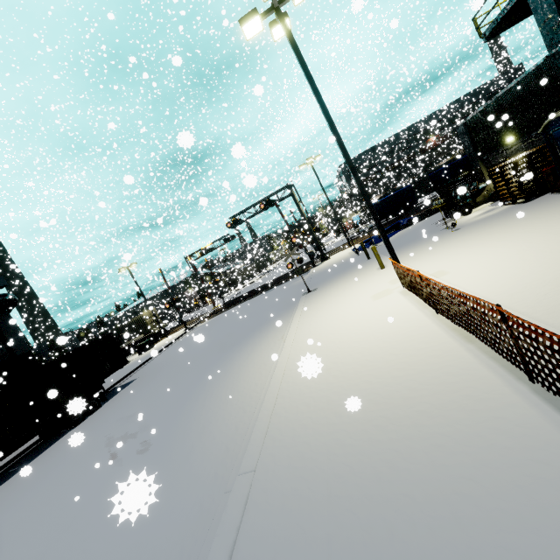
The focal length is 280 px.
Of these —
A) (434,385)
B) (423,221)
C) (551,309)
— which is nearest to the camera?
(434,385)

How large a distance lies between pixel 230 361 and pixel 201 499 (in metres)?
7.23

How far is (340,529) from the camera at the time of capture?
2959 mm

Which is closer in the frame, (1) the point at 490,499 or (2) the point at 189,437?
(1) the point at 490,499

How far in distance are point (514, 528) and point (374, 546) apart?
1.20 m

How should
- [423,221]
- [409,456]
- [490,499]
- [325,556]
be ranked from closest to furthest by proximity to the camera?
1. [490,499]
2. [325,556]
3. [409,456]
4. [423,221]

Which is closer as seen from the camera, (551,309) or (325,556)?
(325,556)

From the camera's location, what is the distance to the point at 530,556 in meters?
2.11

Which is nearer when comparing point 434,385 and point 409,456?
point 409,456

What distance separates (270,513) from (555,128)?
14539 mm

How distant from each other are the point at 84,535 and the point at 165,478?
5.47 feet

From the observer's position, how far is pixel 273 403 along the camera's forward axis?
615cm

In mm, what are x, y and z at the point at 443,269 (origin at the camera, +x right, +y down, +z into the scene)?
(5619, -377, 9641)

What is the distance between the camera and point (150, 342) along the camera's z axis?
104 ft

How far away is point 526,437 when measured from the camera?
2934mm

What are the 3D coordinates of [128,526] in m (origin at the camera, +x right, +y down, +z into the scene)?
(-2.78, 4.52, 5.13)

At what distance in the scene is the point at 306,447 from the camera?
438 centimetres

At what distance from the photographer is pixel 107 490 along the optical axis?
675 cm

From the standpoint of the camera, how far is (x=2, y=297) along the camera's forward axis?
19250 millimetres

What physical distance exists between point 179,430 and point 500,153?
21236 millimetres

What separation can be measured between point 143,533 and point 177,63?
264 inches

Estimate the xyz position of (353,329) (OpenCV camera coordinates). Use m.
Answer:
(2.12, 1.42, 8.03)

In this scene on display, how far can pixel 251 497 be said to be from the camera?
13.1 ft
